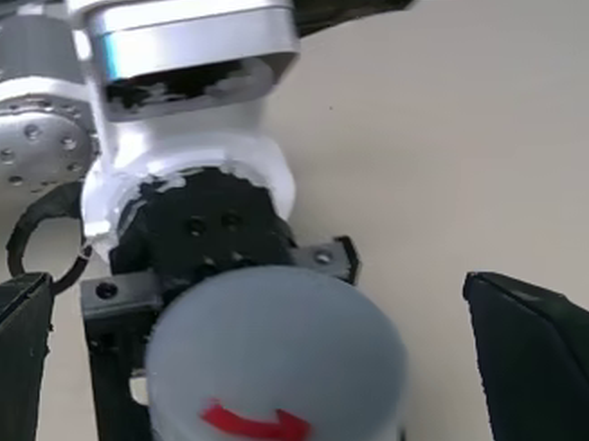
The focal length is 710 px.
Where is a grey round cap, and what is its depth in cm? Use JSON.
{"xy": [276, 369], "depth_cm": 12.5}
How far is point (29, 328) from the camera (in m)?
0.11
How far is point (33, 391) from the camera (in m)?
0.11
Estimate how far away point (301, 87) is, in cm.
51.4
